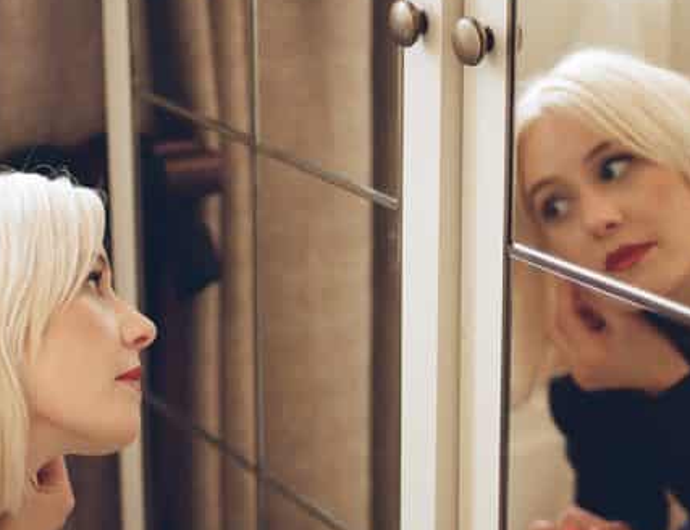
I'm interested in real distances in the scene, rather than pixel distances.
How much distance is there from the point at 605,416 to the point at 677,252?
22cm

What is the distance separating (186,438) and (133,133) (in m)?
0.32

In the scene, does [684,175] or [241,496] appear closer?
[684,175]

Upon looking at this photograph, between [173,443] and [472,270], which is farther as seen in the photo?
[173,443]

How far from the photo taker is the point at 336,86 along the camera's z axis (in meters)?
1.85

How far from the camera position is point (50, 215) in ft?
5.06

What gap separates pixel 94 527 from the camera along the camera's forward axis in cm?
234

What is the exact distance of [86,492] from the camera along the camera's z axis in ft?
7.63

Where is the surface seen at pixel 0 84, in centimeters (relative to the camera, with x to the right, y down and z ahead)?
(-35, -18, 214)

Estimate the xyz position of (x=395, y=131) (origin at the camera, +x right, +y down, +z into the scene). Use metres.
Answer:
(0.04, -0.11, 1.77)

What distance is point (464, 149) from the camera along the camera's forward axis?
66.9 inches

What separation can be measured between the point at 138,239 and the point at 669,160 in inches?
29.8

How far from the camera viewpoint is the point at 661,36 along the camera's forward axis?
1.54 metres

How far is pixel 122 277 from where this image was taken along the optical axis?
7.12ft

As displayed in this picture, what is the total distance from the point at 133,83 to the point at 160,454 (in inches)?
16.1

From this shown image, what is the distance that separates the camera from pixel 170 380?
219 centimetres

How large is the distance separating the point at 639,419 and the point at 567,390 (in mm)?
64

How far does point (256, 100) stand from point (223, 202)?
126 mm

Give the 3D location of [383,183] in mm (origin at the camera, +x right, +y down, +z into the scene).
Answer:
(33, -70, 1796)

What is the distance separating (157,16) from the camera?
6.81ft
